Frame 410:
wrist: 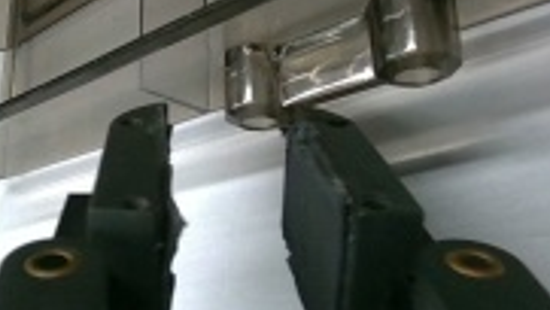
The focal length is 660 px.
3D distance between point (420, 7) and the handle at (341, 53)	13 mm.
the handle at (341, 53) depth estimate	87 mm.
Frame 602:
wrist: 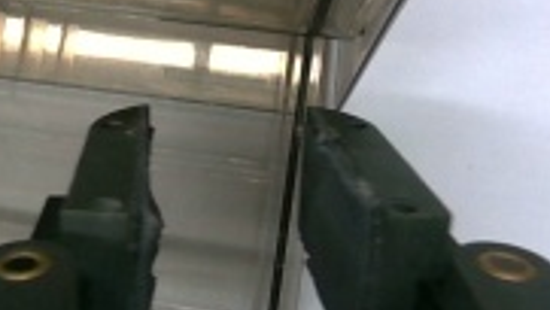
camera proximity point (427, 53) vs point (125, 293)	Point (125, 293).
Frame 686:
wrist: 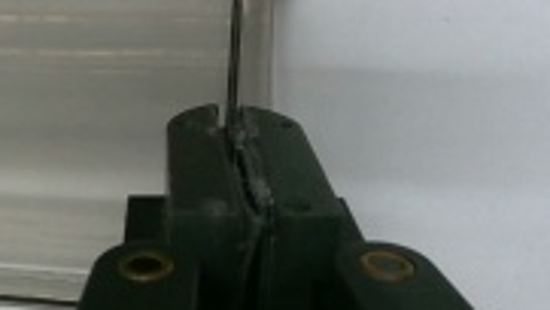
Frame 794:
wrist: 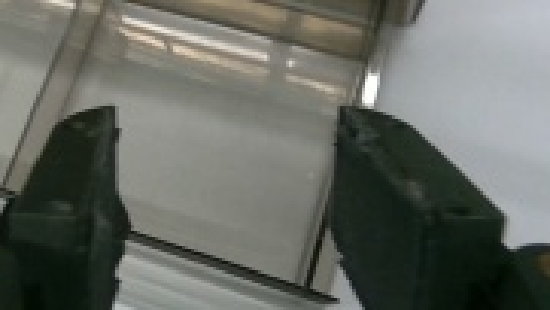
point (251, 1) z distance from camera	184 mm.
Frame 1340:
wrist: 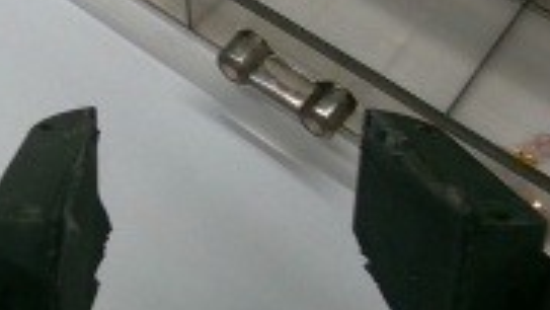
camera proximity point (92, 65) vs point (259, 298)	Point (259, 298).
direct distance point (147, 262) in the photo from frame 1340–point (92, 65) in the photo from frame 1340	60 mm.
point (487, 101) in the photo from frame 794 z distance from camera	179 mm.
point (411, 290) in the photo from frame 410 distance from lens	69 mm.
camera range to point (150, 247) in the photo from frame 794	163 mm.
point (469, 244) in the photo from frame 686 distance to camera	131 mm.
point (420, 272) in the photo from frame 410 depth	67 mm.
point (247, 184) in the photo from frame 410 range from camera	124 mm.
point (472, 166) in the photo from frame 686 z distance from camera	131 mm.
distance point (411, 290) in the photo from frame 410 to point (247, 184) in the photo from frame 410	59 mm.
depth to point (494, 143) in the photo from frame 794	175 mm.
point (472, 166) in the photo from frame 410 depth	100 mm.
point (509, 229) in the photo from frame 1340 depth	72 mm.
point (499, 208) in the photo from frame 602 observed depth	143 mm.
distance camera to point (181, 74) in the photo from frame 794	177 mm.
